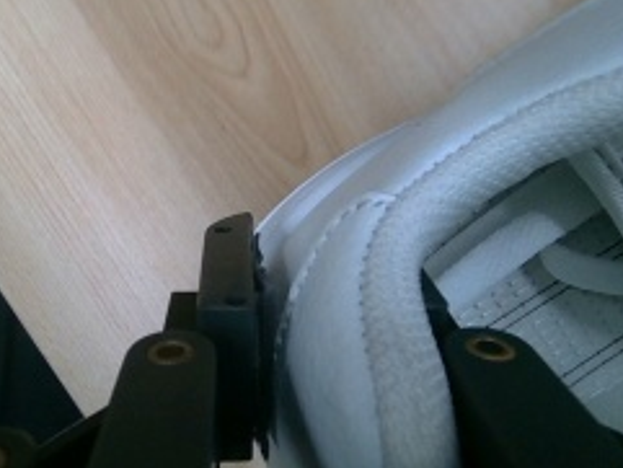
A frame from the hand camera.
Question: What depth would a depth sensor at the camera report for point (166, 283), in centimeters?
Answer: approximately 19.7 centimetres

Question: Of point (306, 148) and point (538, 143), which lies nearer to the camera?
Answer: point (538, 143)

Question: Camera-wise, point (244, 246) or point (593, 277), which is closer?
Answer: point (244, 246)

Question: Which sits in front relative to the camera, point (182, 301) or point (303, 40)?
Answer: point (182, 301)

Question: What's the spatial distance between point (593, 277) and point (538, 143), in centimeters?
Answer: approximately 10.8 centimetres

